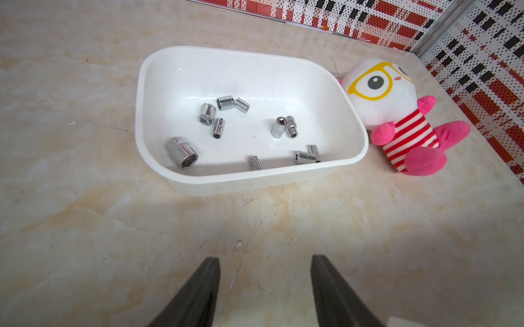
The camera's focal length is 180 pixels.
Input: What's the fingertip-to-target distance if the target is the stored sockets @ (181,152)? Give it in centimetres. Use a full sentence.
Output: Distance from the claw tips to the stored sockets @ (181,152) is estimated at 14.8 centimeters.
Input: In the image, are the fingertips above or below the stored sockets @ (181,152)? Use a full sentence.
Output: In the image, the fingertips are below the stored sockets @ (181,152).
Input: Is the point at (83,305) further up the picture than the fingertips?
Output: No.
